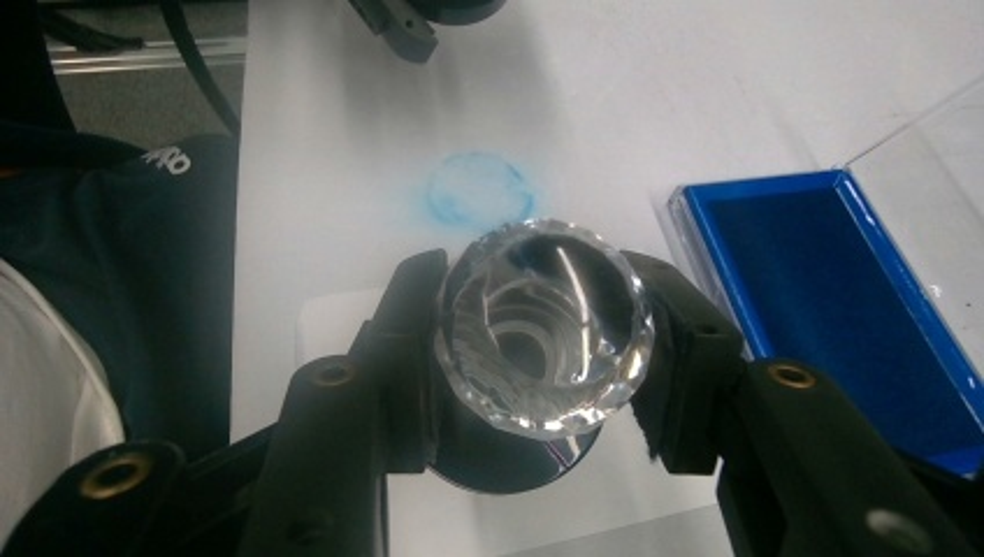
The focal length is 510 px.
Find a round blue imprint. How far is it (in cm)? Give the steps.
Location: (479, 196)
Endpoints: (428, 191), (530, 191)
Apparent span = 530 - 428 = 102 px
Physical span: about 4.7 cm
Distance from the camera = focal length * physical span / apparent span = 510 * 4.7 / 102 = 23.5 cm
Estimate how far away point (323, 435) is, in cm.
6.2
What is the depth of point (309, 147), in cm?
23.4
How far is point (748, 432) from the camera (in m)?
0.070
